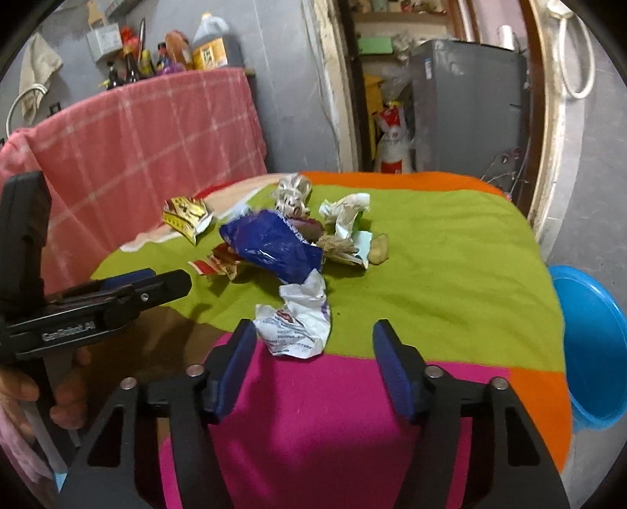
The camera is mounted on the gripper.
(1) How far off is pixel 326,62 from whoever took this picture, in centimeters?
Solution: 48.9 cm.
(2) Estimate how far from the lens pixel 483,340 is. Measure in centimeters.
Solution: 10.0 cm.
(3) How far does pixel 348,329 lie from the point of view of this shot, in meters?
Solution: 0.136 m.
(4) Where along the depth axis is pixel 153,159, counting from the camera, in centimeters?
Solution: 30.8 cm.
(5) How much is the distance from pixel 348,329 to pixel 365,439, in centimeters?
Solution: 6.5 cm.
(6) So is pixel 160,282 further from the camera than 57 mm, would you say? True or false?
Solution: True.
